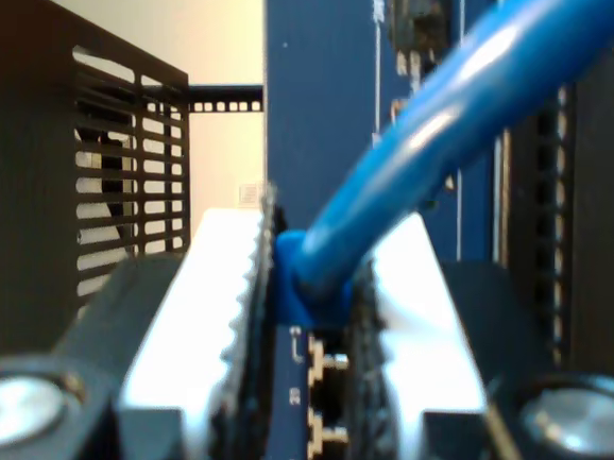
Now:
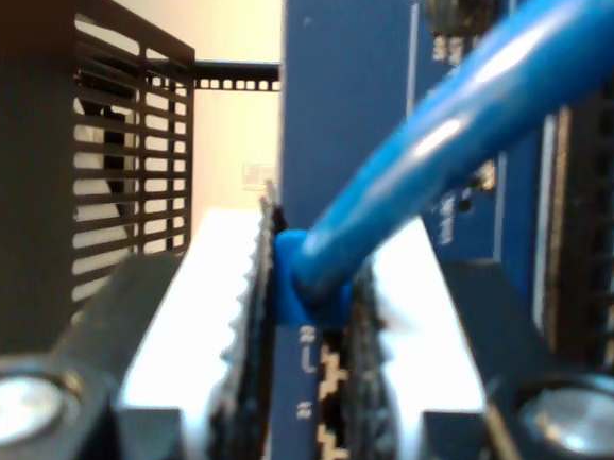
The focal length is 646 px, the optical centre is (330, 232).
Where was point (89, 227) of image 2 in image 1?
[93, 250]
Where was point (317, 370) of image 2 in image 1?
[305, 359]
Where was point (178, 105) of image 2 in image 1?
[174, 129]
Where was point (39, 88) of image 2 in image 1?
[41, 118]
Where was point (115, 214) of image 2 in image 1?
[116, 236]
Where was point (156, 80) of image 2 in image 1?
[151, 106]
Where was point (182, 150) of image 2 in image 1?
[179, 172]
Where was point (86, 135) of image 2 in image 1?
[87, 161]
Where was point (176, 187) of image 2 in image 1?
[174, 208]
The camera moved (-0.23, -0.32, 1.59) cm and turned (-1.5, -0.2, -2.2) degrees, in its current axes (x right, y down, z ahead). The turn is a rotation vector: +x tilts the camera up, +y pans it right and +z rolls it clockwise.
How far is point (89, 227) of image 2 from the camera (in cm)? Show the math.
Match in image 1: (93, 250)
Lens distortion: small
Without the rotation = (93, 250) rotated by (1.5, 0.2, 2.2) degrees = (95, 224)
Disparity in x = 95 − 89 = 6 px, too small to triangulate
Estimated depth ≈ 42.4 cm
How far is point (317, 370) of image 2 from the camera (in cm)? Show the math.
Match in image 1: (305, 359)
Lens distortion: small
Without the rotation = (305, 359) rotated by (1.5, 0.2, 2.2) degrees = (303, 341)
Disparity in y = 341 − 370 = -29 px
Pixels from centre = 341 − 232 = 109 px
Depth = (focal length × move down − pixels from centre × move ahead) ÷ disparity = (646 × (-0.32) − 109 × 1.59) ÷ (-29) = (-206.72 − 173.31) ÷ (-29) = -380.03 ÷ (-29) = 13.1 cm
